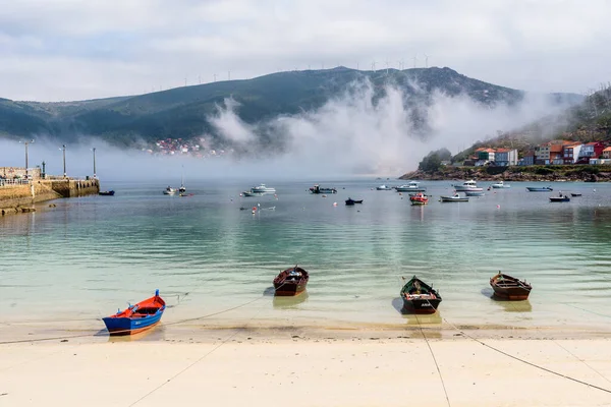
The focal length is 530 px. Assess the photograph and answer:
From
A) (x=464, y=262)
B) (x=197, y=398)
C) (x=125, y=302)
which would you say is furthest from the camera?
(x=464, y=262)

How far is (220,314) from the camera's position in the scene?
30656mm

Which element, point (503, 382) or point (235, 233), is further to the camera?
point (235, 233)

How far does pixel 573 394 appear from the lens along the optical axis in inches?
728

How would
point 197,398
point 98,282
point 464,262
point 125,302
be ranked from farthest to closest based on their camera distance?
1. point 464,262
2. point 98,282
3. point 125,302
4. point 197,398

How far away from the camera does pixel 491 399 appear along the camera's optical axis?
18.2 metres

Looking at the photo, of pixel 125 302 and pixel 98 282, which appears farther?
pixel 98 282

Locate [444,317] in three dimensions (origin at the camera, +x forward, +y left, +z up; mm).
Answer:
(29125, -7570, -6239)

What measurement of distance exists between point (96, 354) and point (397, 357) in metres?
13.1

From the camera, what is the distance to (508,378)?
2014cm

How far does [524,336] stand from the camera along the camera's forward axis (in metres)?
25.6

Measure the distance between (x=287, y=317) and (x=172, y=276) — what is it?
50.5 ft

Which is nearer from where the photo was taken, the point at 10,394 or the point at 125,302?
the point at 10,394

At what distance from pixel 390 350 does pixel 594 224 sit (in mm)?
67387

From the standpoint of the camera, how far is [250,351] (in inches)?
930

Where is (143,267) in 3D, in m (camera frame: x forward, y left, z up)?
(46.06, 13.99, -5.48)

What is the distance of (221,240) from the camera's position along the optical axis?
6384cm

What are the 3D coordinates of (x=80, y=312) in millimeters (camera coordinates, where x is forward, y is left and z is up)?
(31203, 13102, -6387)

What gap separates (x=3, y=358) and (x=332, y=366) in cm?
1419

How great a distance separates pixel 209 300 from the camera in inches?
1329

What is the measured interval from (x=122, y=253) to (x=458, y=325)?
3726cm

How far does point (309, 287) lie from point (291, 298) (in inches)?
137

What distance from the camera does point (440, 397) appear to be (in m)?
18.5
